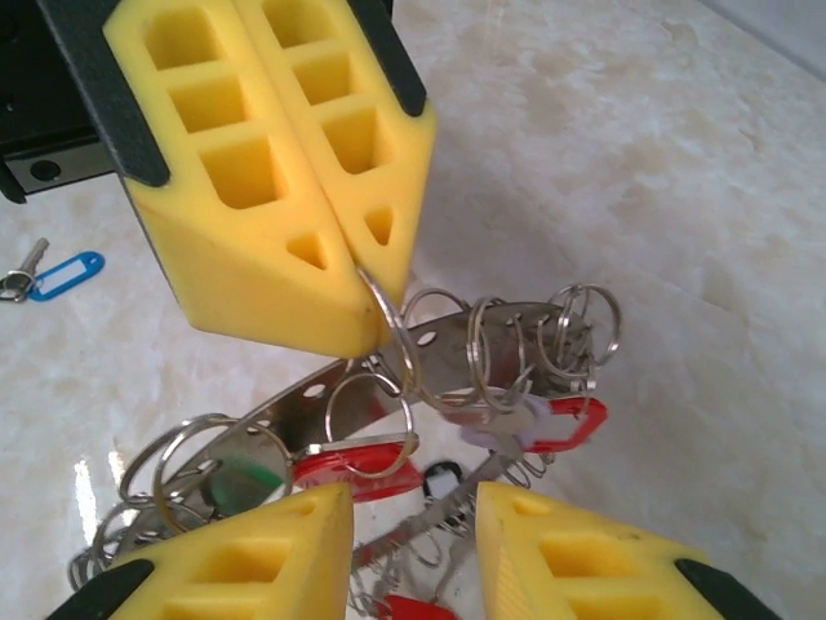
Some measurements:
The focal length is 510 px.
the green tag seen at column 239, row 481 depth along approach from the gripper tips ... 0.03 metres.
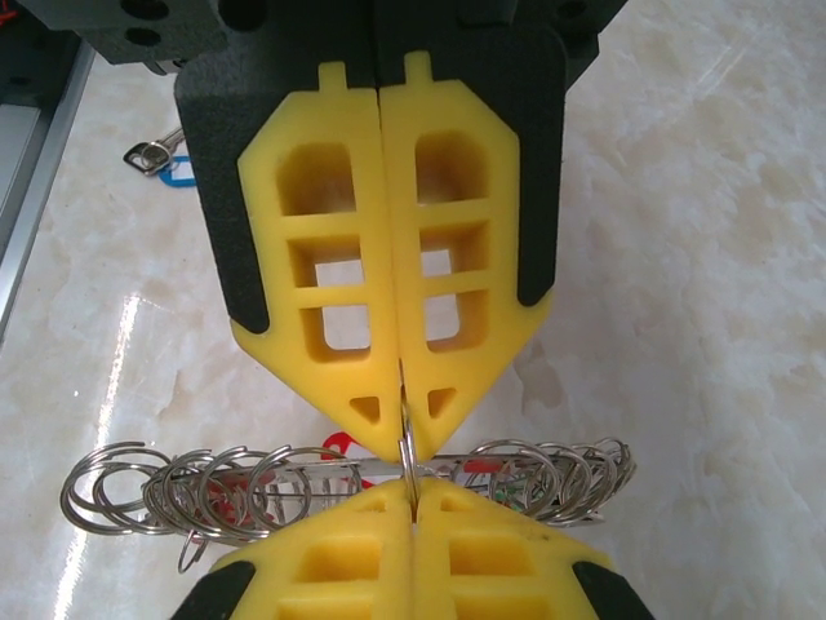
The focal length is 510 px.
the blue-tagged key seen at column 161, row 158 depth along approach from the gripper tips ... 0.24 metres.
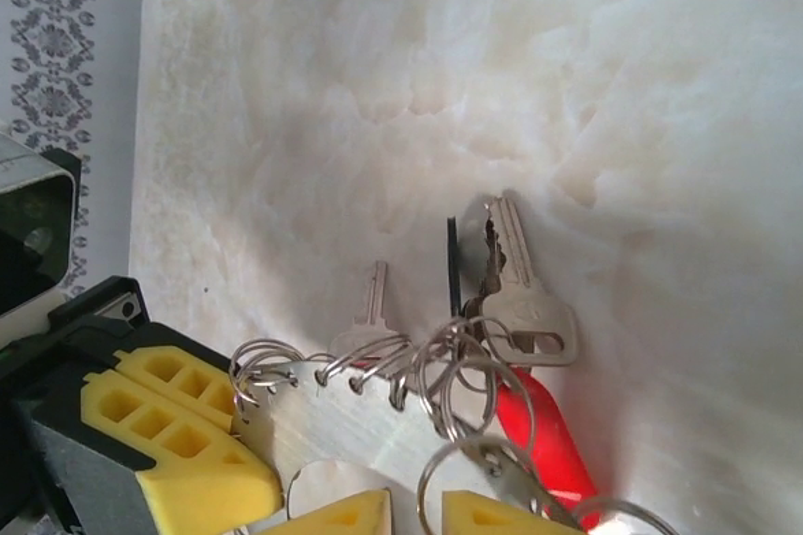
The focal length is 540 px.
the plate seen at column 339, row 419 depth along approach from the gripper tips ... 0.04 metres.
